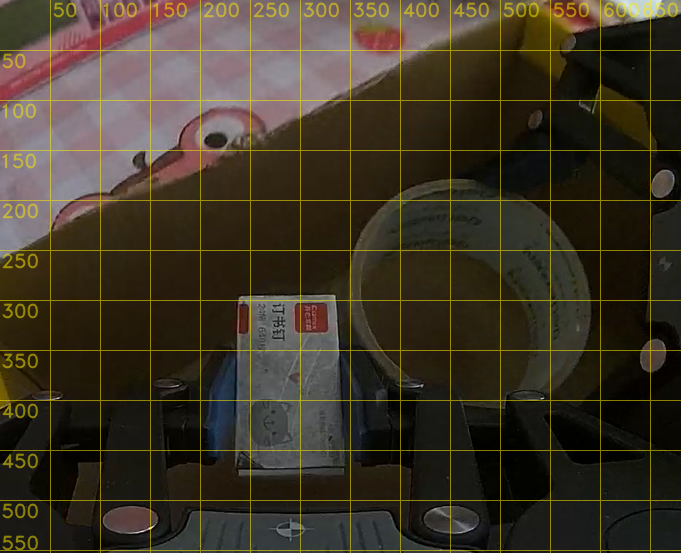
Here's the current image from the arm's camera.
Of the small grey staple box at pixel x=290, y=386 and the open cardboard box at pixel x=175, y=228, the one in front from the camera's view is the small grey staple box.
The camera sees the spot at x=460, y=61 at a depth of 192 millimeters.
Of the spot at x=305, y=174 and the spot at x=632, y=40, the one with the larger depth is the spot at x=305, y=174.
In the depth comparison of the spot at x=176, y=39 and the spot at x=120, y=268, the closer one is the spot at x=120, y=268.
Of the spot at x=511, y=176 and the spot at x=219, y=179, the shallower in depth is the spot at x=219, y=179.
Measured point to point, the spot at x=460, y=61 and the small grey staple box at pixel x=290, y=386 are 136 millimeters apart.
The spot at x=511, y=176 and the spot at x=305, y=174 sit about 77 millimeters from each other.
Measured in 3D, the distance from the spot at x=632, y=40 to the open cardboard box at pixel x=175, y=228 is 151 millimeters.
